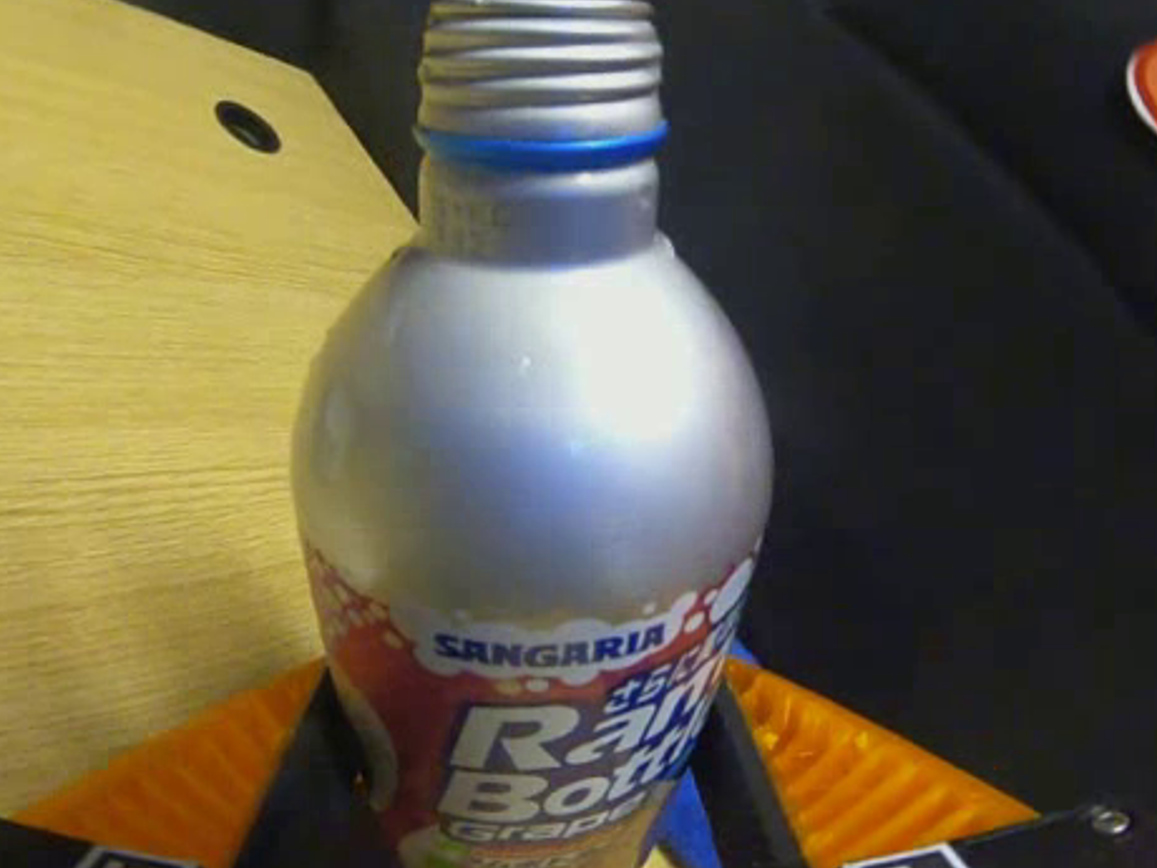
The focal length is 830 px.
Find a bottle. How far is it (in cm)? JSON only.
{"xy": [526, 461], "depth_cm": 8.3}
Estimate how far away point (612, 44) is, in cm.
7.9
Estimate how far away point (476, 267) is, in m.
0.088
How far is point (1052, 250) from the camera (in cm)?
35.0
